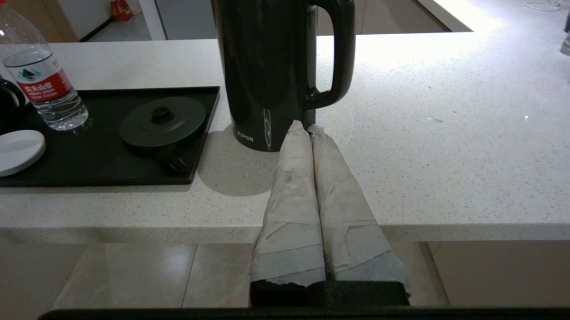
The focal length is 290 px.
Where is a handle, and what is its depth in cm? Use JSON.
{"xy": [347, 40], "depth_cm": 30.2}
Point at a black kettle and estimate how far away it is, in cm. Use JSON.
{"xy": [266, 28], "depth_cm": 31.1}
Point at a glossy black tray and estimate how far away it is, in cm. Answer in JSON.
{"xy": [87, 159], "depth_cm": 43.0}
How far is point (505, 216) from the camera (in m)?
0.34
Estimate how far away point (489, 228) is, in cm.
33.8
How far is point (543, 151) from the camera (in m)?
0.41
